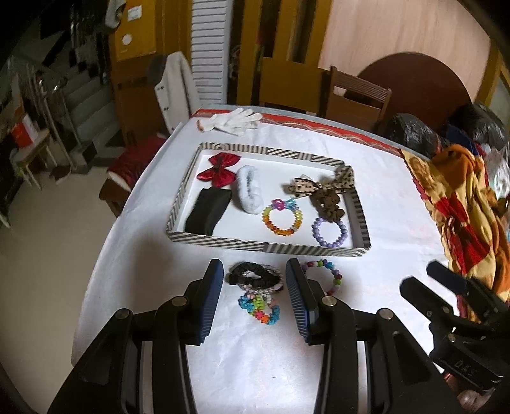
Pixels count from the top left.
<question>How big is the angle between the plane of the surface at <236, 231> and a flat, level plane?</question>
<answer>1°</answer>
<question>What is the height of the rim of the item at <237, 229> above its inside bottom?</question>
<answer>3.3 centimetres</answer>
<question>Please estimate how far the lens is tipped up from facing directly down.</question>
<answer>38°</answer>
